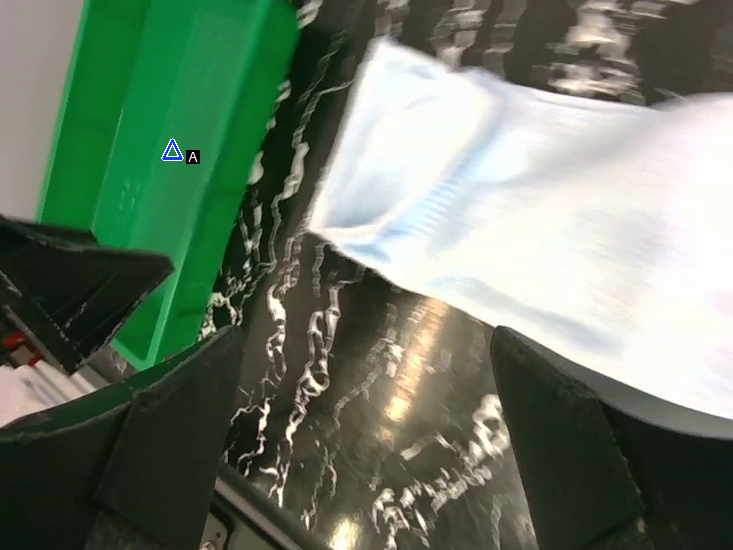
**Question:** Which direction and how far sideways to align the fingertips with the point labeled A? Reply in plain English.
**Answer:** Roughly 21.3 cm to the left for the point labeled A.

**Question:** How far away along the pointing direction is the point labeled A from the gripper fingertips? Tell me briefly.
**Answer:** About 34.0 cm, forward only.

